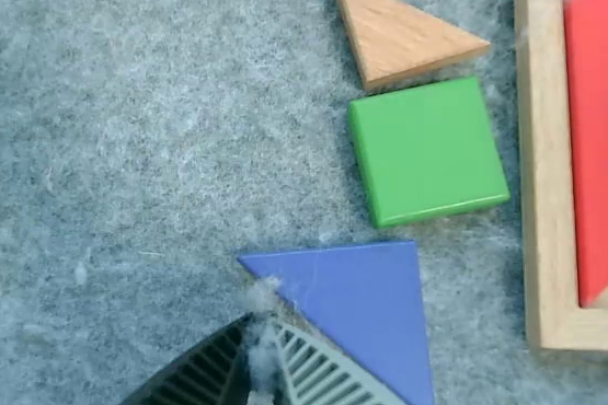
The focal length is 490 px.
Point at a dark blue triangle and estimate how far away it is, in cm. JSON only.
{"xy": [357, 292], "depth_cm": 12.7}
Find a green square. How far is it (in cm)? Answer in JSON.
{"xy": [428, 159], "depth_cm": 12.9}
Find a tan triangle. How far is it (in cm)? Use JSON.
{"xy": [399, 41], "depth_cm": 13.4}
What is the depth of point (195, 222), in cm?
14.2
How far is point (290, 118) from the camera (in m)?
0.14
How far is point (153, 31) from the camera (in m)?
0.15
